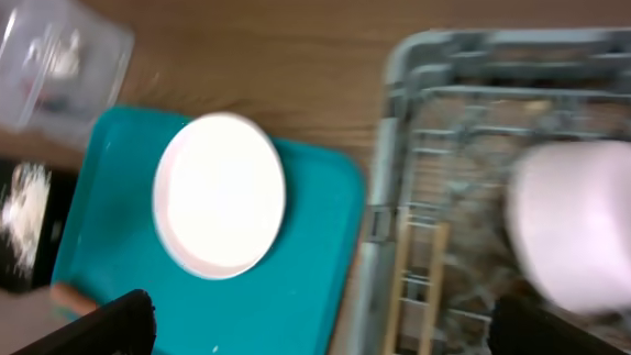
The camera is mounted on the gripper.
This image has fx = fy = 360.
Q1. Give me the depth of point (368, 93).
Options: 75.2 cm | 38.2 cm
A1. 38.2 cm

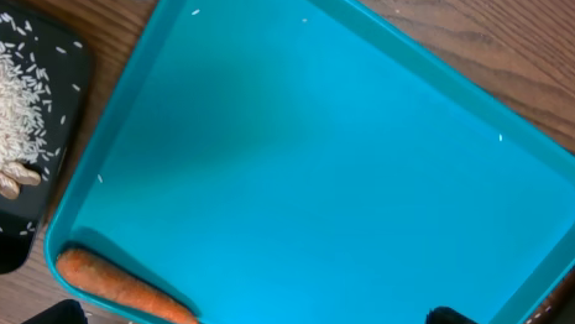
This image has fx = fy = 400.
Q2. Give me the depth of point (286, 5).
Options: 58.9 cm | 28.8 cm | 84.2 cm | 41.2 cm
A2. 28.8 cm

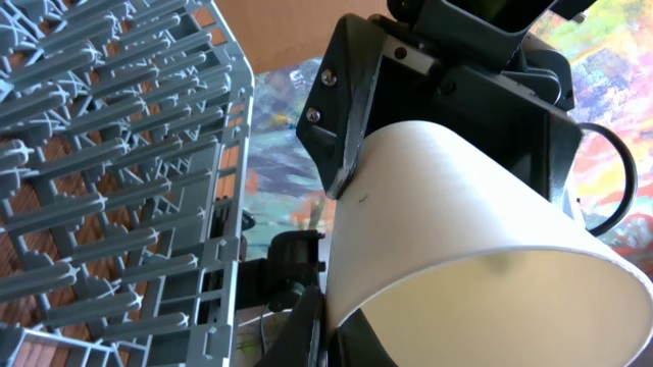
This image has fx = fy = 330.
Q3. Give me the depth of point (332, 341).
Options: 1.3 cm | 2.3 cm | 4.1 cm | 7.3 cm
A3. 7.3 cm

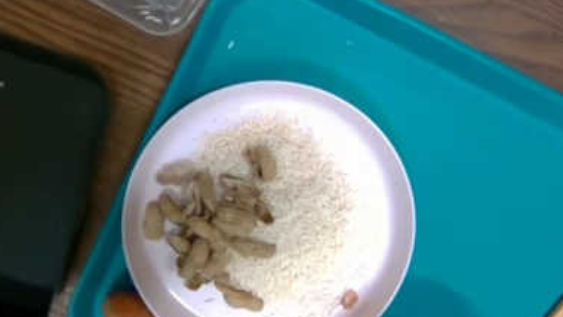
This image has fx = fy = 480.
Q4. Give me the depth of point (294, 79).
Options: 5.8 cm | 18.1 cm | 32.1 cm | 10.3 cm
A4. 32.1 cm

